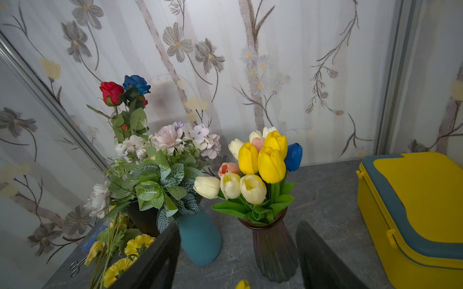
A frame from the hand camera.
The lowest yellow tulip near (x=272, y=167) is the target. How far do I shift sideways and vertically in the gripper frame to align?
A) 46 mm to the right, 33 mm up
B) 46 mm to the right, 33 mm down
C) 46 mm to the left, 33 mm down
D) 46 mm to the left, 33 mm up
B)

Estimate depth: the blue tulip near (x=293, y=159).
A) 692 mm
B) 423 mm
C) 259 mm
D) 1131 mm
C)

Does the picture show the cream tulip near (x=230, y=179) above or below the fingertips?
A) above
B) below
A)

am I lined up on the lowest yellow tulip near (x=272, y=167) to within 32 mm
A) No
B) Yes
A)

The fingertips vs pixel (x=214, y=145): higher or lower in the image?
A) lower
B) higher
A)

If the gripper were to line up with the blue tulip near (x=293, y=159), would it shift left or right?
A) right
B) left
A)

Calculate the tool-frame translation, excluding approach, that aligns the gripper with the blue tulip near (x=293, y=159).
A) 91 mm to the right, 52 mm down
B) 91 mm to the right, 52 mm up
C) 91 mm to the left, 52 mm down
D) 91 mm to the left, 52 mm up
A)

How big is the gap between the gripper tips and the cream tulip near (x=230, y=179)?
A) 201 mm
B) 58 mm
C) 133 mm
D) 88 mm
C)

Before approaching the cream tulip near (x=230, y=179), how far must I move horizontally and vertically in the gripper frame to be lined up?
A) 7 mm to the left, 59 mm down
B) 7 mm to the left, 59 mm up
A)

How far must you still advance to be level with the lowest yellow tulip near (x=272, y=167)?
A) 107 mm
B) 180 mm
A)

